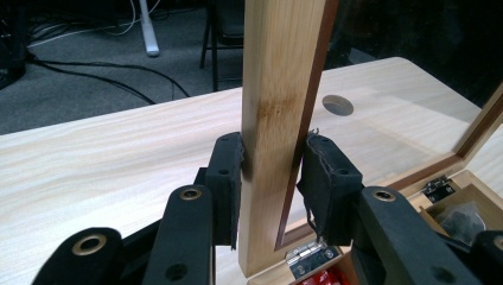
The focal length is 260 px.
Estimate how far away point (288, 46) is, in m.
0.073
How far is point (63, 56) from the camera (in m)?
1.408
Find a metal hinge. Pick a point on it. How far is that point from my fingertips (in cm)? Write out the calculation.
Where the fingertips would meet: at (273, 159), depth ≈ 11.4 cm
Metal hinge: at (313, 253), depth ≈ 16.9 cm
Ahead = object depth - fingertip depth = 16.9 - 11.4 = 5.5 cm
Right of the fingertips ≈ 3.2 cm
Down from the fingertips ≈ 6.6 cm
Total distance = √(ahead² + right² + down²) = √(5.5² + 3.2² + 6.6²) = 9.2 cm
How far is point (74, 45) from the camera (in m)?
1.488
